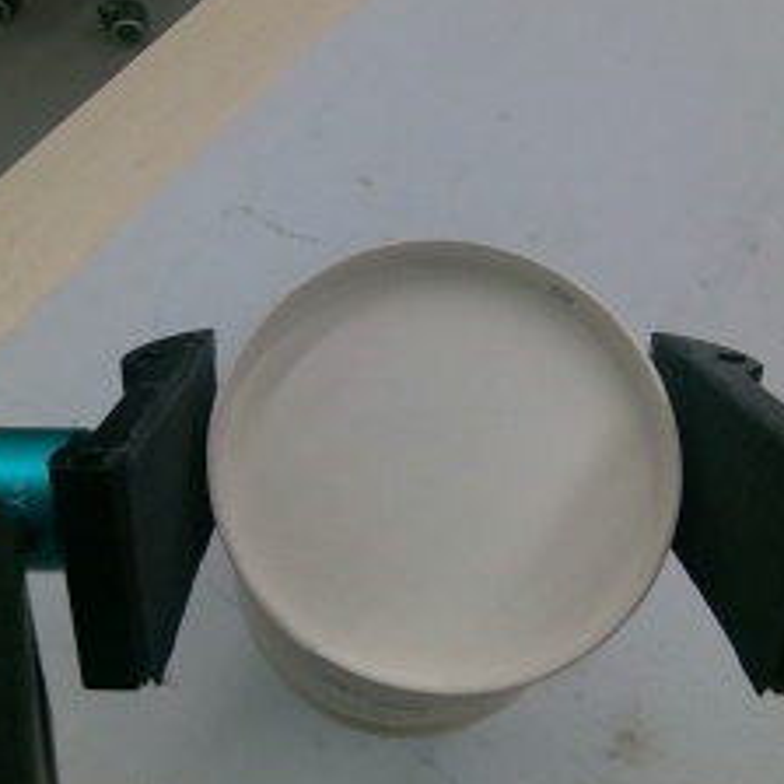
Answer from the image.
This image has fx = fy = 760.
> Grasp planning: width of the cup @ (393, 684)?
1. 2 in 2. 3 in
1
> Checking: how far is the cup @ (393, 684) from my camera right now?
1. 4 in 2. 3 in
2
